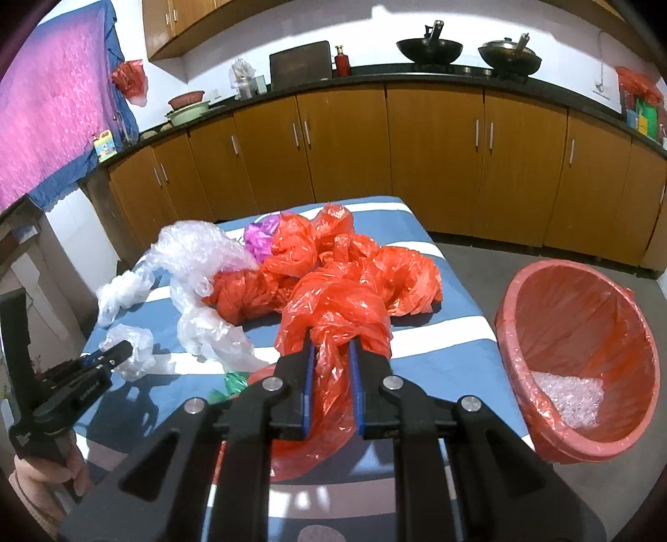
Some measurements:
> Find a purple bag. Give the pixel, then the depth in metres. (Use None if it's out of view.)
<261, 236>, 0.30m
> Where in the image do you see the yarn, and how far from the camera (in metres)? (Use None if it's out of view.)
None
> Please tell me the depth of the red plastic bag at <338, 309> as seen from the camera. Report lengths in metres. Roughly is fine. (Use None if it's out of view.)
Around 0.12m
